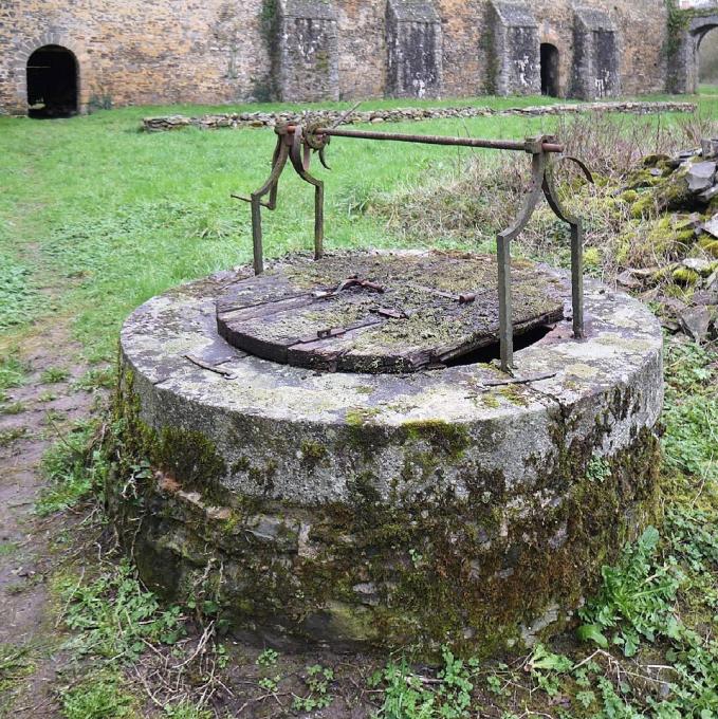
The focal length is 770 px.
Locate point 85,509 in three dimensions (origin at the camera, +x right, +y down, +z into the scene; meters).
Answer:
(-1.22, 0.67, 3.44)

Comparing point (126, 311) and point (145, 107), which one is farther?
point (145, 107)

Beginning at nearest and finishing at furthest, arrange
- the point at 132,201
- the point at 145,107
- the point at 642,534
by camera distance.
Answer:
1. the point at 642,534
2. the point at 132,201
3. the point at 145,107

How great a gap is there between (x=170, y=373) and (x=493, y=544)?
128cm

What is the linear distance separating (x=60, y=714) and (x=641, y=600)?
1.97m

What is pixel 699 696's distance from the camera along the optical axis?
2455mm

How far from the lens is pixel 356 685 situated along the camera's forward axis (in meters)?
2.45

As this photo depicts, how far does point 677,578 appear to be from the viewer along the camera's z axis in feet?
9.41

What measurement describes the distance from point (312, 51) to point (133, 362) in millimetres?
17746

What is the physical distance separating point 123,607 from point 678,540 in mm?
2142

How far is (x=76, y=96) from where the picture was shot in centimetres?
1720

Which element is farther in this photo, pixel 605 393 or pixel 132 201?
pixel 132 201

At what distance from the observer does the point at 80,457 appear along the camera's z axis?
3.78m

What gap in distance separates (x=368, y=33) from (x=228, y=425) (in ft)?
66.0

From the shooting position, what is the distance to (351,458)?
7.91 feet

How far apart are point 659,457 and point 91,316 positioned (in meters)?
4.39

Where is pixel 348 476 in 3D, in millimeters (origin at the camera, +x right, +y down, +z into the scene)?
(-33, 365, 2420)

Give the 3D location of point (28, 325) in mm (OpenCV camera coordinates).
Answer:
(-2504, -260, 5859)

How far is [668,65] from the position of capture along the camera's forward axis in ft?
92.3

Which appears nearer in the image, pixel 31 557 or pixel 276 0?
pixel 31 557

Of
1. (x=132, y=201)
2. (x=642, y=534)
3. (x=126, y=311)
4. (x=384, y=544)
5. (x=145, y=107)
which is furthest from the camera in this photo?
(x=145, y=107)

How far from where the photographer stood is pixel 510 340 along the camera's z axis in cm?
271

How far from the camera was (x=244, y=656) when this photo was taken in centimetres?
257
